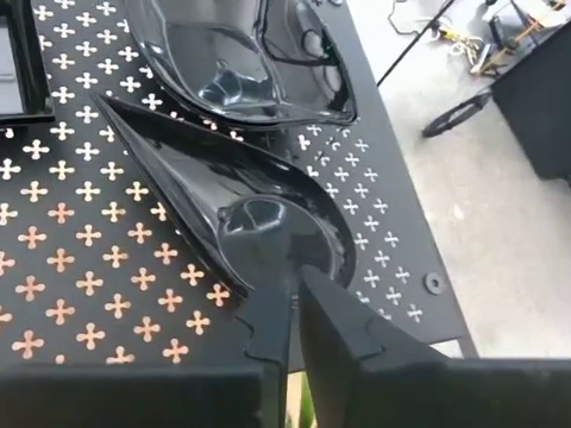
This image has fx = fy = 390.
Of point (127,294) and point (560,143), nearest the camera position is point (127,294).
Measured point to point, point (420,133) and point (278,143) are 1.74m apart.
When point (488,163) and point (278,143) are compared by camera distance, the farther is point (488,163).
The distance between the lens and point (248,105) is 0.15m.
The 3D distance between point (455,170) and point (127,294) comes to 1.83m.
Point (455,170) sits 1.75m from the camera.
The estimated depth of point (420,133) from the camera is 1.77m.
